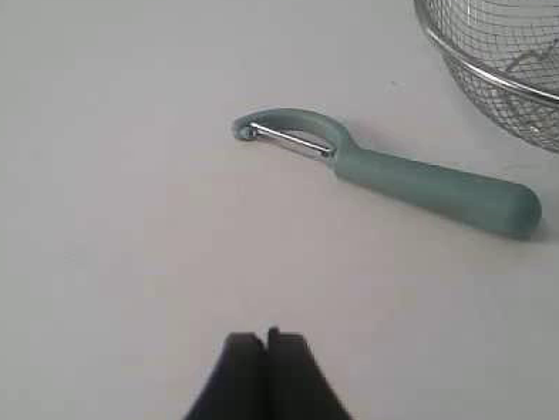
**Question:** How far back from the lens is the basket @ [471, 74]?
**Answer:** The scene depth at the basket @ [471, 74] is 35.2 centimeters.

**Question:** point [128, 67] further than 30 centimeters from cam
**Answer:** Yes.

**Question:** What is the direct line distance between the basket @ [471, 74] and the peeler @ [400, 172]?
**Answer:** The direct distance between the basket @ [471, 74] and the peeler @ [400, 172] works out to 6.9 centimeters.

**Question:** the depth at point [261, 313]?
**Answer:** The depth of point [261, 313] is 29.0 centimeters.

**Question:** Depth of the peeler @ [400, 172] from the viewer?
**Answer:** From where the picture was taken, the peeler @ [400, 172] is about 32.7 centimeters away.

